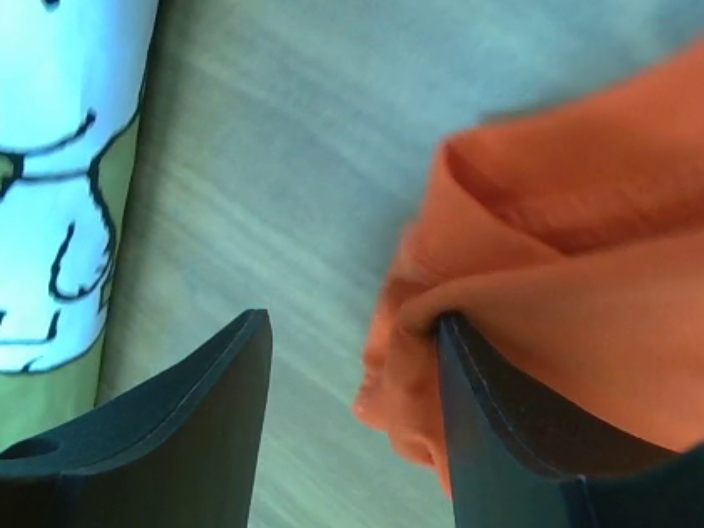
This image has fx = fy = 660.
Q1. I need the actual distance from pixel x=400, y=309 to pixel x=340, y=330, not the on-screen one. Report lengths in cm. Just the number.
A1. 2.8

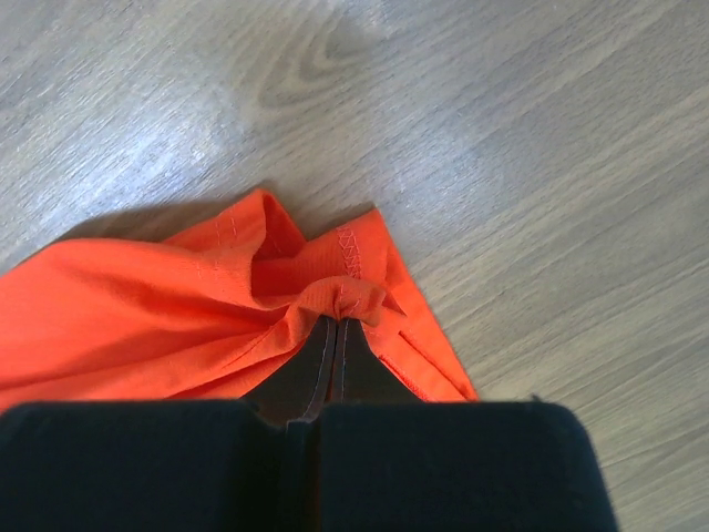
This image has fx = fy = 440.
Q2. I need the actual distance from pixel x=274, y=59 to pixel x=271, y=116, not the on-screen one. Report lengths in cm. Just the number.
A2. 1.9

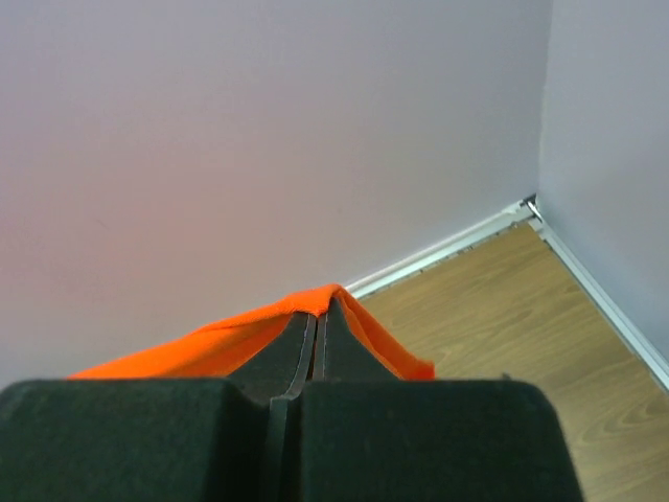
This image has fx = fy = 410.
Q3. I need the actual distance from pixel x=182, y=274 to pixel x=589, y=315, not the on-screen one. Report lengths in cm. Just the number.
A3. 55.0

